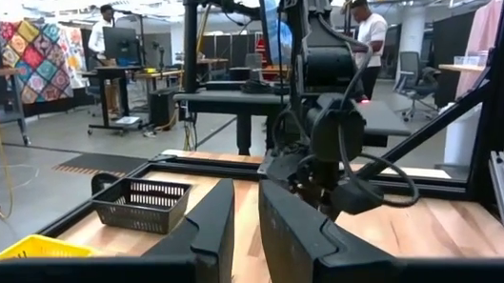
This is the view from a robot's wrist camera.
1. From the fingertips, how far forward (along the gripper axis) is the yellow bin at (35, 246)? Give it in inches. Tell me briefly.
Close to 9.5 inches.
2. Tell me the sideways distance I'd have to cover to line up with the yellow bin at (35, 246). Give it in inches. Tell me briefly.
10.2 inches to the left, more or less.
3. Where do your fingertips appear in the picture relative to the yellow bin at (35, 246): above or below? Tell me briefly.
In the picture, the fingertips are above the yellow bin at (35, 246).
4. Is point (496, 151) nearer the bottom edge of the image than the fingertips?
No.
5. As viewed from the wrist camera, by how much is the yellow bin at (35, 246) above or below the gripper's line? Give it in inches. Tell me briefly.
Move 8.7 inches down.
